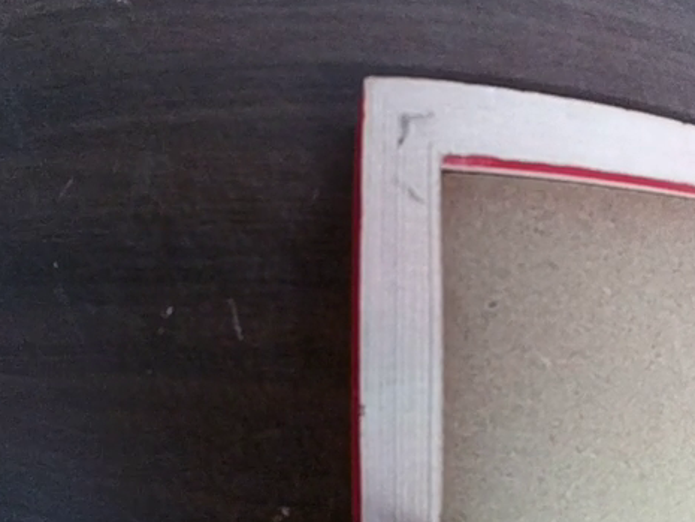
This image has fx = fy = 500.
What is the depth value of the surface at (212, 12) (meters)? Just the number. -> 0.116
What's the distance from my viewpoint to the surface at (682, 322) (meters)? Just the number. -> 0.101
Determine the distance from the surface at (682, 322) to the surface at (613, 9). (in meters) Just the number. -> 0.096
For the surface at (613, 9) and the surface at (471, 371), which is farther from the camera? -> surface at (613, 9)
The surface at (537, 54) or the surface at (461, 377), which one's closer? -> surface at (461, 377)
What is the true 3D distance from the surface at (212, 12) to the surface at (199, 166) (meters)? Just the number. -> 0.043
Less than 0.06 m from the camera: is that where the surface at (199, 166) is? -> nope
